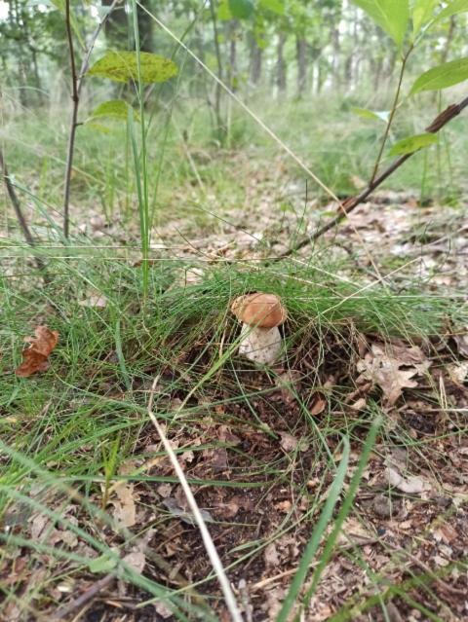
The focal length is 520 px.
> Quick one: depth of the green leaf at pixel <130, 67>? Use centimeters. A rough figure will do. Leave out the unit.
55
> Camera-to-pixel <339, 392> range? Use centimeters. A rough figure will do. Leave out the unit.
55
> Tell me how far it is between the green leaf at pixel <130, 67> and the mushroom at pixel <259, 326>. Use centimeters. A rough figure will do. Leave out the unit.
31
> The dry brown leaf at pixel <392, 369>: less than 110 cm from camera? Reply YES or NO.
YES
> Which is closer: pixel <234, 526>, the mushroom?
pixel <234, 526>
